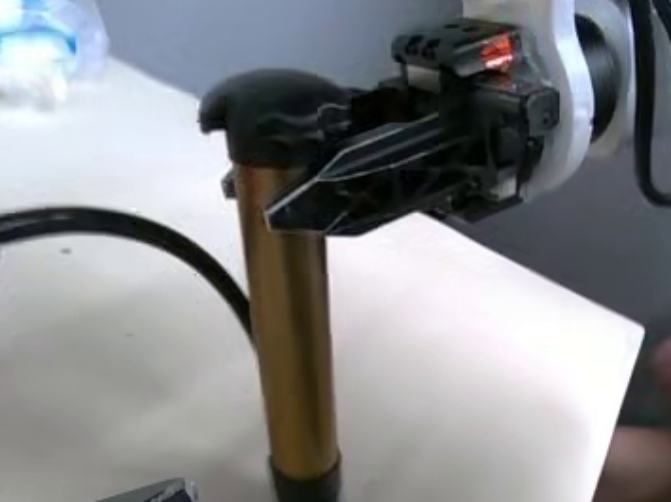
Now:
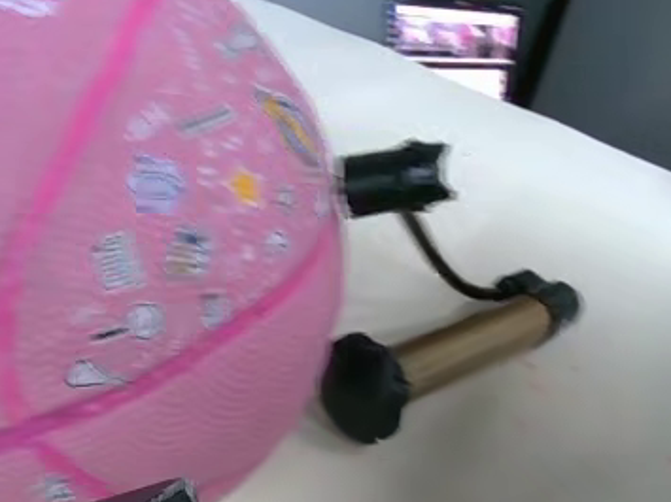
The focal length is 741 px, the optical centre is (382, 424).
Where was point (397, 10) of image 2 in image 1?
hidden
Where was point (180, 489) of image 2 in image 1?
on the gripper
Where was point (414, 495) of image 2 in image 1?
out of view
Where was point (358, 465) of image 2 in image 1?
out of view
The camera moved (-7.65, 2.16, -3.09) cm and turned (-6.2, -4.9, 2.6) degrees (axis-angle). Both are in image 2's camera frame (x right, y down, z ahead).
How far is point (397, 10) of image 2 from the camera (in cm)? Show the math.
Same point in image 1: hidden, so can't triangulate
Depth by eye ~ 104.2 cm
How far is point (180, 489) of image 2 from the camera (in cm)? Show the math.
Same point in image 1: it moves with the camera, so can't triangulate
Depth by eye ~ 9.7 cm
